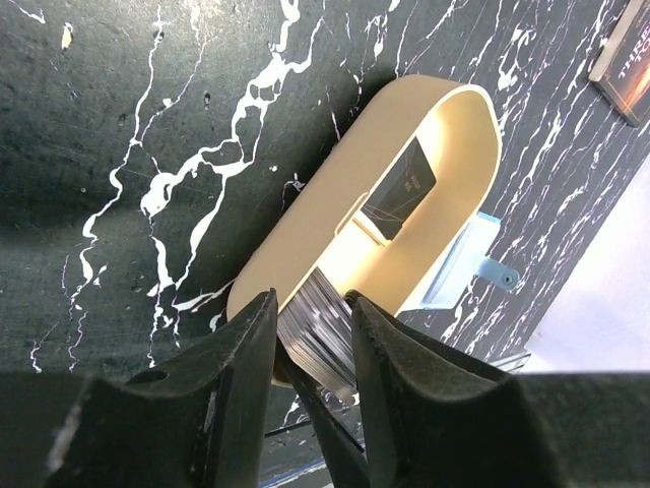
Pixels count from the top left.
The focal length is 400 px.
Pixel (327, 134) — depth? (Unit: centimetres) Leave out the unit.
20.9
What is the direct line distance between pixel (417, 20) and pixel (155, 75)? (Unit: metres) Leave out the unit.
0.142
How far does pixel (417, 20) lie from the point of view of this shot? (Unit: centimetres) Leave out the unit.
21.0
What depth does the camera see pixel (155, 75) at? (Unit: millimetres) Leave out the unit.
146
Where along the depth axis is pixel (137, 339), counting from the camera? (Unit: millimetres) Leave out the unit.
198
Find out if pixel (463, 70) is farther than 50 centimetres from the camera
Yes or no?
no
